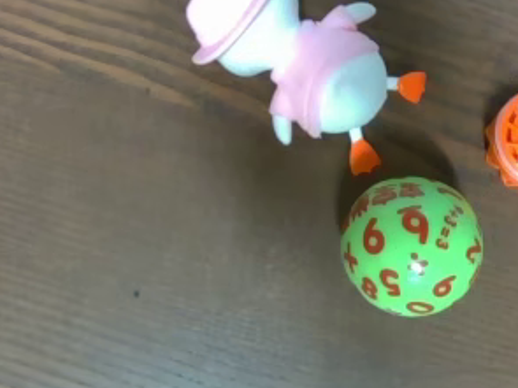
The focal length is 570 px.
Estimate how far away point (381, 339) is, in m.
0.302
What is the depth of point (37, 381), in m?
0.286
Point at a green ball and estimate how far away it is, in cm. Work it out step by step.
Pixel: (411, 243)
Edges: (341, 246), (482, 246)
Size in the image = 482 − 341 = 141 px
Actual size ≈ 6.3 cm
Depth = focal length × actual size / size in the image = 570 × 6.3 / 141 = 25.5 cm
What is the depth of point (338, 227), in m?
0.308
